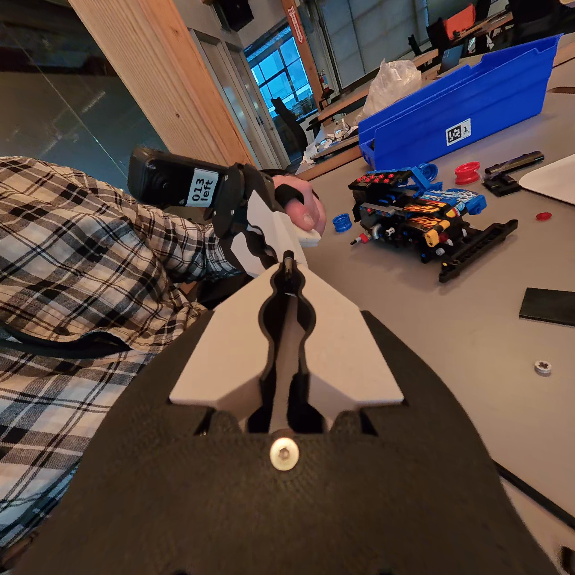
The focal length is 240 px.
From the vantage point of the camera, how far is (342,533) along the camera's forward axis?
4.0 centimetres

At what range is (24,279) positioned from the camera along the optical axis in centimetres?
23.0

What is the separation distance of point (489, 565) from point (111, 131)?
2.870 meters

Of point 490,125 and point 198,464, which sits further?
point 490,125

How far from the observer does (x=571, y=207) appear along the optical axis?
246 mm

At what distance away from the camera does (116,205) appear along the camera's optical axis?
14.20 inches

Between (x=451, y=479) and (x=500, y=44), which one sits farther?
(x=500, y=44)

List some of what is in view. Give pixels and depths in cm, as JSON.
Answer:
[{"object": "grey table", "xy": [420, 311], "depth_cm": 23.3}, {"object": "half-built lego truck", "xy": [420, 214], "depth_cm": 25.5}, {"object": "blue plastic bin", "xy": [466, 102], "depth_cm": 42.0}]

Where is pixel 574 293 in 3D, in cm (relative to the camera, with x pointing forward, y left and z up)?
(18.1, -21.6, -0.4)

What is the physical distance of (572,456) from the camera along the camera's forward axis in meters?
0.125

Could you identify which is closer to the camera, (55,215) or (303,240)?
(303,240)

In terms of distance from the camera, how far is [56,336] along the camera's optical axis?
0.224 m

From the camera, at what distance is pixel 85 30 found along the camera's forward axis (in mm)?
2014

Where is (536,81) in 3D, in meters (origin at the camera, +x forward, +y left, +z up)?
(0.397, -0.409, 0.339)

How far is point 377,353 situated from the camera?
77mm

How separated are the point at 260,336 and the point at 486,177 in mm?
414

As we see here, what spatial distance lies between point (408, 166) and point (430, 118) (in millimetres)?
81

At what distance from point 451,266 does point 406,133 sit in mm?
354
